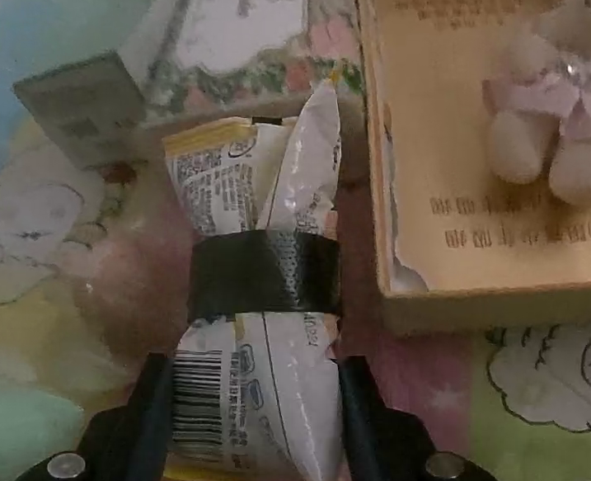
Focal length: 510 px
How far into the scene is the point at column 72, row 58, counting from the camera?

19.4 cm

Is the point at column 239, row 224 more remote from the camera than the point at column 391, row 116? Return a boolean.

false

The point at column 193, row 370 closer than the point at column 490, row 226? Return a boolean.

true

